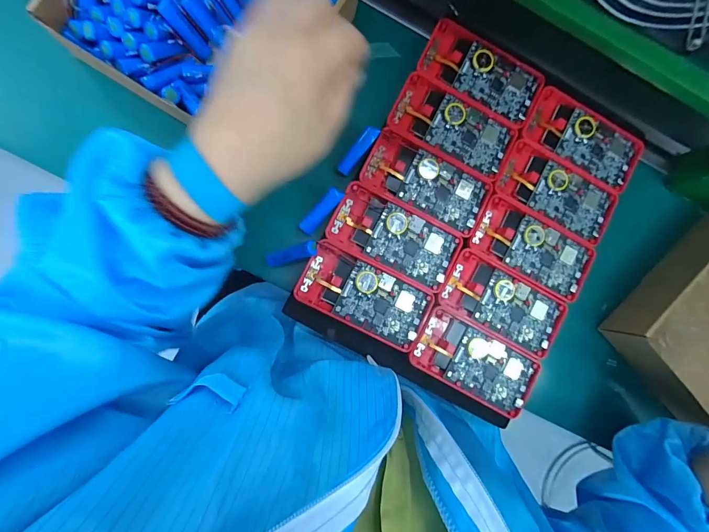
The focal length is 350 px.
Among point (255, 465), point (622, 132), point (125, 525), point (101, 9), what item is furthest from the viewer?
point (622, 132)

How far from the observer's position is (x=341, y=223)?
0.333 m

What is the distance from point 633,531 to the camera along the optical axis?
0.990 ft

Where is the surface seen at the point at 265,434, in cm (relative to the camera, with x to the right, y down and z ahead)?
(-4.8, 9.0, 18.7)

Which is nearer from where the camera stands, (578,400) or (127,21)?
(127,21)

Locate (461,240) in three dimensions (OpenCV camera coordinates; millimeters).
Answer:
(103, -25, 337)

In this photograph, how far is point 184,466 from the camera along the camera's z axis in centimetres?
16.7

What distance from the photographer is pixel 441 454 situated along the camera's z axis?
220mm

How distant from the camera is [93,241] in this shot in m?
0.195

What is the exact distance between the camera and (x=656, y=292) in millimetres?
342

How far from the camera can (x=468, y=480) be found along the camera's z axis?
8.06 inches

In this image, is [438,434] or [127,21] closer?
[438,434]

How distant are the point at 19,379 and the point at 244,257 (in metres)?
0.175

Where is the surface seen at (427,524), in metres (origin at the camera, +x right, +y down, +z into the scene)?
(0.043, 0.153, 0.206)

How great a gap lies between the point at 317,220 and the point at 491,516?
255 mm

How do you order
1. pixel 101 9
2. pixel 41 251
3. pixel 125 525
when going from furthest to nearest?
pixel 101 9
pixel 41 251
pixel 125 525

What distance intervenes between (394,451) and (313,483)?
66 mm

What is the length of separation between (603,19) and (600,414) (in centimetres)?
38.0

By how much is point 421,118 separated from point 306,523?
1.084ft

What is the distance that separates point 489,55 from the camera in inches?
13.60

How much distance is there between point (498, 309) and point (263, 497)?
262mm

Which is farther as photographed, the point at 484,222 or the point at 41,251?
the point at 484,222

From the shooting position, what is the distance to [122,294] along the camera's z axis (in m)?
0.211
